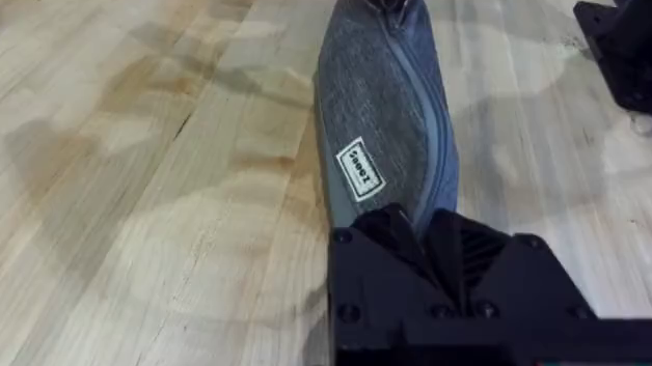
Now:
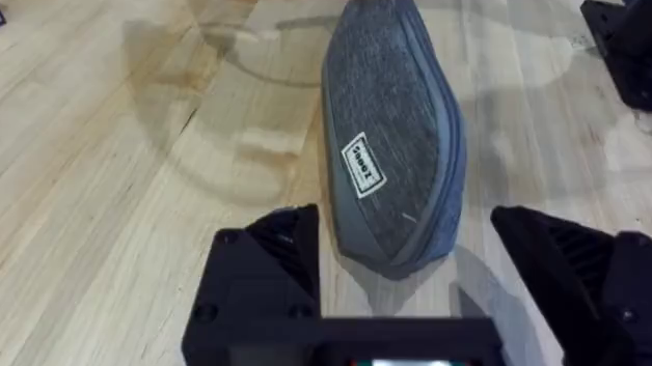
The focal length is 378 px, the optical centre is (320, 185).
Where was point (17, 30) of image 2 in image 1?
[8, 37]
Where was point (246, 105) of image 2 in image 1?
[240, 110]
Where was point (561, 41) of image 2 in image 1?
[554, 45]
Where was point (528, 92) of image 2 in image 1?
[523, 95]
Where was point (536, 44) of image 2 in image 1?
[529, 46]
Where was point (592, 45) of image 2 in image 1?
[585, 47]
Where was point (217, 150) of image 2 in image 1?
[211, 156]
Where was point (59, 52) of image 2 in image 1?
[52, 58]
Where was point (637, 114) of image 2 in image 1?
[633, 117]
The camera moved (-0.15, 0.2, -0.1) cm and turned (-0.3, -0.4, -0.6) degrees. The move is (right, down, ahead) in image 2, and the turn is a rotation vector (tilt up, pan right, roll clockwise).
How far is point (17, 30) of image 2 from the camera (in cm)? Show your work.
Match in image 1: (8, 37)
Lens distortion: small
With the camera's turn undone = (8, 37) rotated by (0.3, 0.4, 0.6) degrees = (13, 32)
Parallax in x = 13 − 17 = -4 px, too small to triangulate
Depth by eye ≈ 32.9 cm
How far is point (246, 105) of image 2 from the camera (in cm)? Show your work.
Match in image 1: (240, 110)
Lens distortion: small
With the camera's turn undone = (240, 110) rotated by (0.3, 0.4, 0.6) degrees = (243, 107)
Parallax in x = 243 − 246 = -3 px, too small to triangulate
Depth by eye ≈ 30.6 cm
